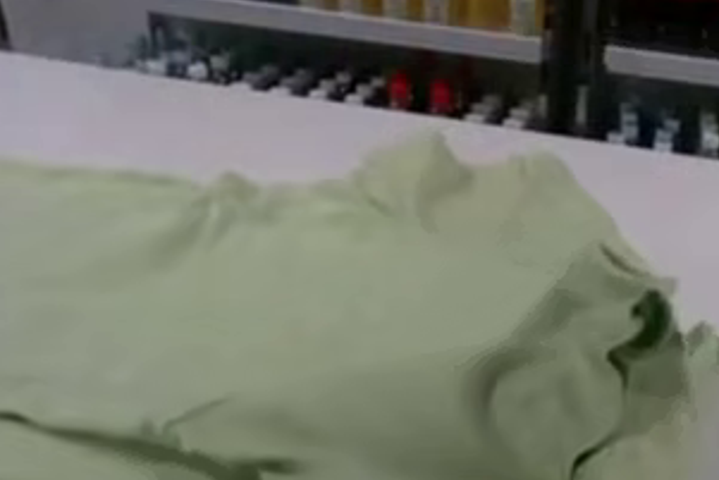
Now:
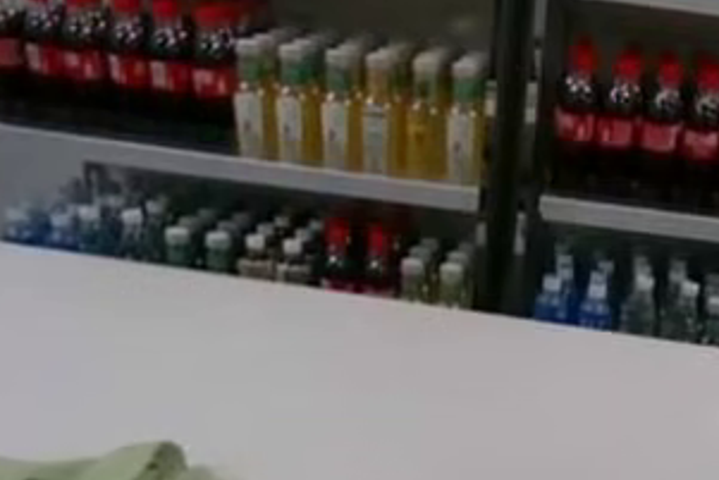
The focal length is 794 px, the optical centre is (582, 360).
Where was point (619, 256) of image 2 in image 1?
[686, 115]
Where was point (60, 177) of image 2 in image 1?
[128, 33]
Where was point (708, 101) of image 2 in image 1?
out of view
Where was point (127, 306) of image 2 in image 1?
[193, 120]
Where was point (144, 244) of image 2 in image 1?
hidden
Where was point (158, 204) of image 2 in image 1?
[222, 59]
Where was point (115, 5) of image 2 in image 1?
out of view
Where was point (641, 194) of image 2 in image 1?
[711, 44]
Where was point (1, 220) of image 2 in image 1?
hidden
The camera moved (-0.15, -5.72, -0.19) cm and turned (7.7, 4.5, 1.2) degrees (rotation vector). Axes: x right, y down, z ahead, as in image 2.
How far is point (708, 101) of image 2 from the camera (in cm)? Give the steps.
Same point in image 1: out of view, so can't triangulate
Depth ≈ 131.3 cm
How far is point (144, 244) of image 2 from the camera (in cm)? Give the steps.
Same point in image 1: hidden, so can't triangulate
Depth ≈ 142.9 cm
